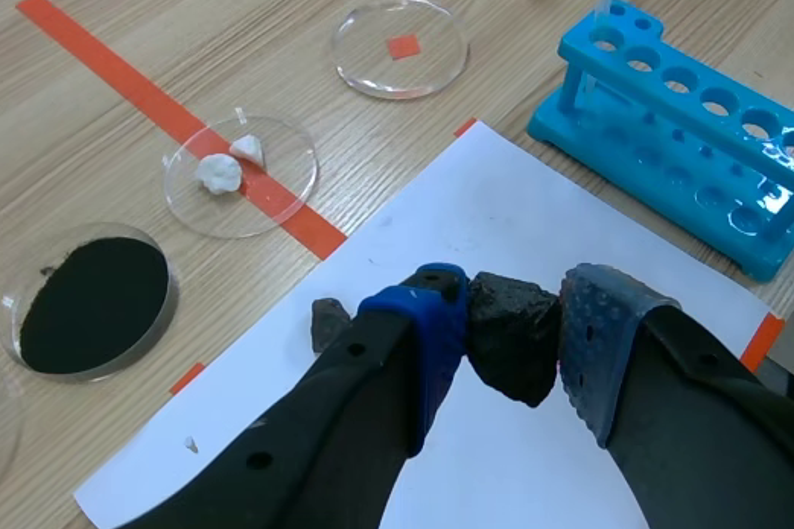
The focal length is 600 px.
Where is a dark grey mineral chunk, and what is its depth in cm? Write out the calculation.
Location: (513, 316)
Edges: (506, 395), (517, 280)
Size in the image = √((517 − 506)² + (395 − 280)²) = 116 px
True size ≈ 2.8 cm
Depth = focal length × true size / size in the image = 600 × 2.8 / 116 = 14.5 cm
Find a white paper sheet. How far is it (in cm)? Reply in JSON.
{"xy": [513, 526], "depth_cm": 26.8}
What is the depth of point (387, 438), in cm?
10.7
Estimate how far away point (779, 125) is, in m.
0.284
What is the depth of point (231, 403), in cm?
29.4
